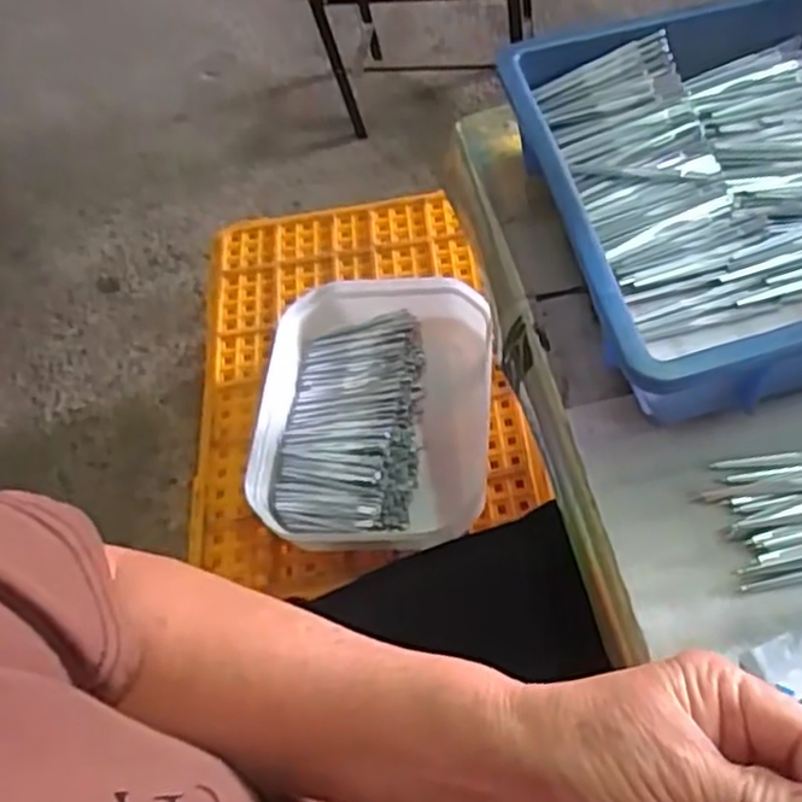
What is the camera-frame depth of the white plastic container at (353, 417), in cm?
78.2
